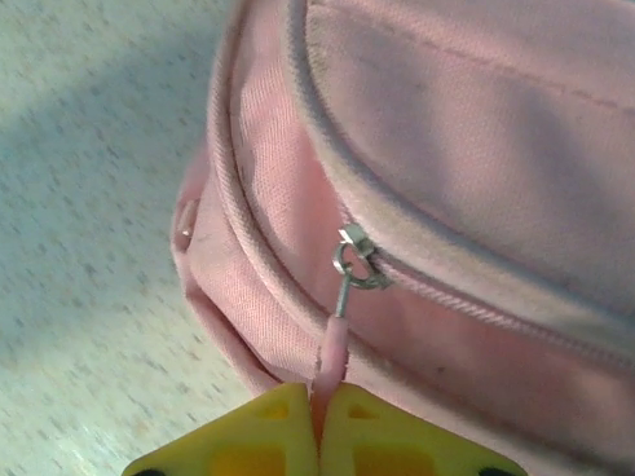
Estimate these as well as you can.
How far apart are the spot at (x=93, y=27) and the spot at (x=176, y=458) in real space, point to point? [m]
They're about 0.276 metres apart.
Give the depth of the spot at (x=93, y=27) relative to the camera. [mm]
276 millimetres, roughly.
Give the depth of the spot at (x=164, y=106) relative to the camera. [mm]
I'd say 258 millimetres.
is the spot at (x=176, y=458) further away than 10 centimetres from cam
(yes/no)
No
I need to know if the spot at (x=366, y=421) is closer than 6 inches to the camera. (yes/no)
Yes
